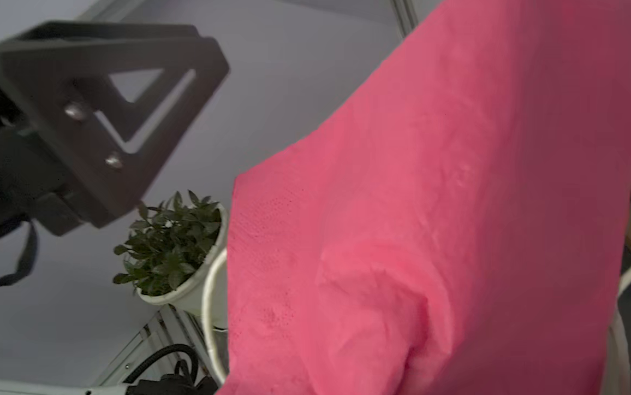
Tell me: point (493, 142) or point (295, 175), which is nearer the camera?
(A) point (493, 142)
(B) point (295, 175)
A
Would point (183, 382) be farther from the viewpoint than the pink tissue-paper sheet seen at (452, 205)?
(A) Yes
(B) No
A
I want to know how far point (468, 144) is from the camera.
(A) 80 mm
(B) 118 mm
A
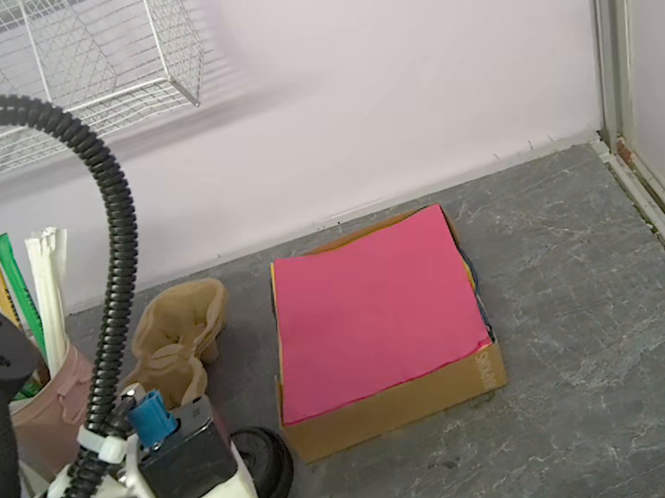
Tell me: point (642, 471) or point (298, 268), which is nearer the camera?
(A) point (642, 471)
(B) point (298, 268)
A
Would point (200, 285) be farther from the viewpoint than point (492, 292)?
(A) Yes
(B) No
A
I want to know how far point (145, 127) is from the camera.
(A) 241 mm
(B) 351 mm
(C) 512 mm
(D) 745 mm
D
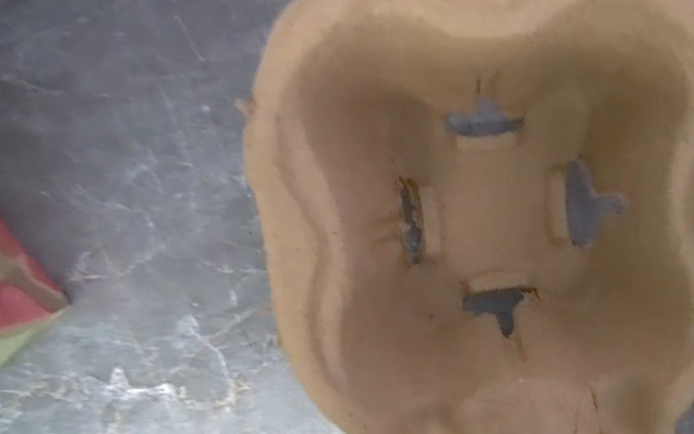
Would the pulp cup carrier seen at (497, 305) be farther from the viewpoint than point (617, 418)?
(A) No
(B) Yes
B
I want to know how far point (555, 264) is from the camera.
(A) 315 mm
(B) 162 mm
B
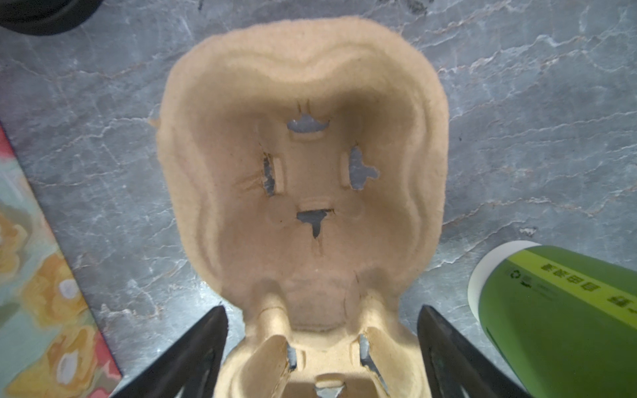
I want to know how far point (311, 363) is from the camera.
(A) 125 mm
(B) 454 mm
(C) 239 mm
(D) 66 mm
A
